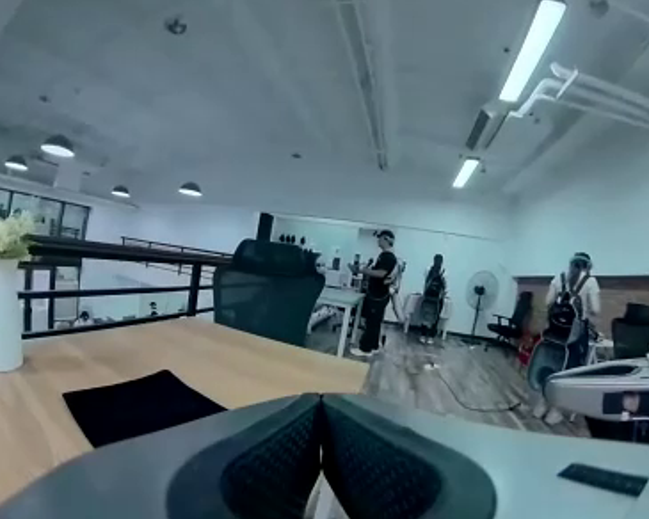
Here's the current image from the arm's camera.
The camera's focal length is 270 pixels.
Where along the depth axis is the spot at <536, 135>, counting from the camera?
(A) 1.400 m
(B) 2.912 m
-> B
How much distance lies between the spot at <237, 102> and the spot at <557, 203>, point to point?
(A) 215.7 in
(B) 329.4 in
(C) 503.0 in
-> A
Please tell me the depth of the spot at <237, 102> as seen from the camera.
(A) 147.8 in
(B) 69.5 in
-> A
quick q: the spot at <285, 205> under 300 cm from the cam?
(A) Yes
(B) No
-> B
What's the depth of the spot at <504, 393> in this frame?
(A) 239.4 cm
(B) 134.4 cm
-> A
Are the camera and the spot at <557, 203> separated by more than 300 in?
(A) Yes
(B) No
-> B
